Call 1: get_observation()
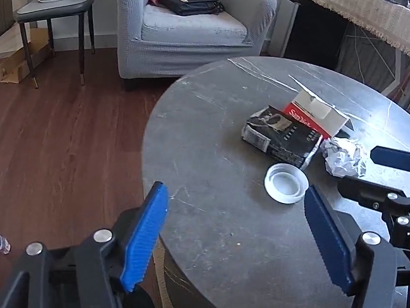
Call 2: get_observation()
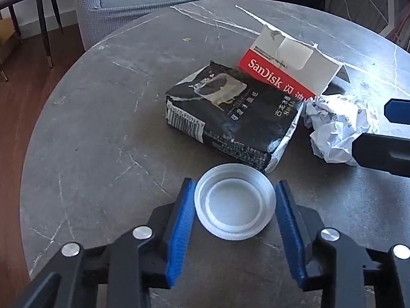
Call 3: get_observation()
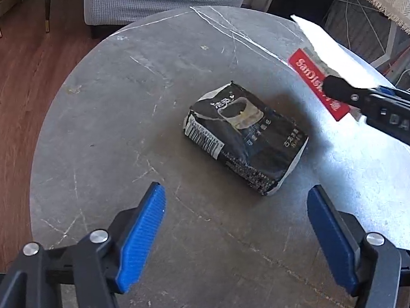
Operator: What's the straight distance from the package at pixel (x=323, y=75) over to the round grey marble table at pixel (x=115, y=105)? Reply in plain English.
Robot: It's about 17.2cm.
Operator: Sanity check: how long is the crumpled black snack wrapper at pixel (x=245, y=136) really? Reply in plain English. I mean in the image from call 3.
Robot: Roughly 7.8cm.
